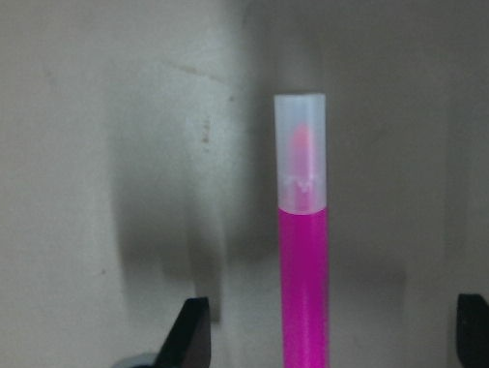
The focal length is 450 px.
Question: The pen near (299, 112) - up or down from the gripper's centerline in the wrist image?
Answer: Up.

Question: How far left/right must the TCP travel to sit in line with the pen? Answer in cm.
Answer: Left: 1.1 centimetres.

